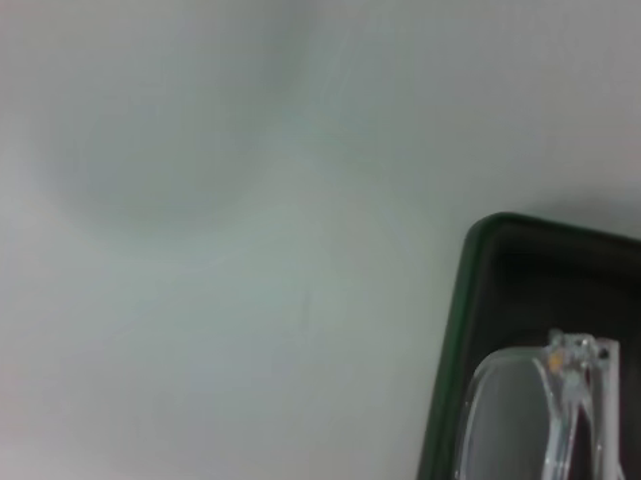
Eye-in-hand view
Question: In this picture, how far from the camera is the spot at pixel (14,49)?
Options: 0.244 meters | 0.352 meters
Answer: 0.244 meters

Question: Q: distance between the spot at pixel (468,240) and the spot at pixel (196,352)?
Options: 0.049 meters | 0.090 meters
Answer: 0.090 meters

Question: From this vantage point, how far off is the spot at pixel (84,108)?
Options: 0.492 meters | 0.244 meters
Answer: 0.244 meters

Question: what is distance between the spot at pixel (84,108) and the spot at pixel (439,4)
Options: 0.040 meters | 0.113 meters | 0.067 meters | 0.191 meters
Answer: 0.113 meters

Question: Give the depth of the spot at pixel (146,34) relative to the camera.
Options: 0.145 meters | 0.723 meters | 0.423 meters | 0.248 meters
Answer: 0.248 meters

